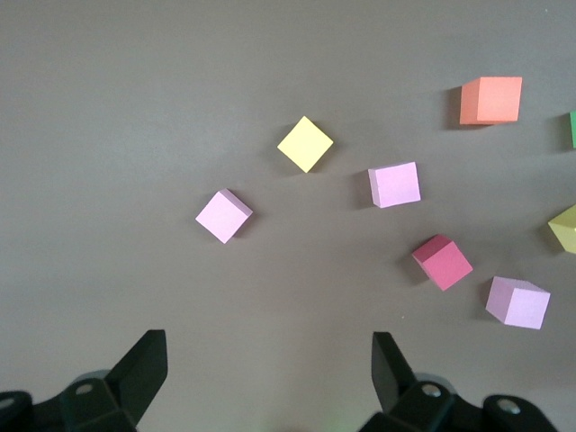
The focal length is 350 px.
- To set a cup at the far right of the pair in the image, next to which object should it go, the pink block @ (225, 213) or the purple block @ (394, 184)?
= the purple block
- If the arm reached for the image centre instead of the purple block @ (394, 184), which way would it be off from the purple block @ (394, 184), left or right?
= left
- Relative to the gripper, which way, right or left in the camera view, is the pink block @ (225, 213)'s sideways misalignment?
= left
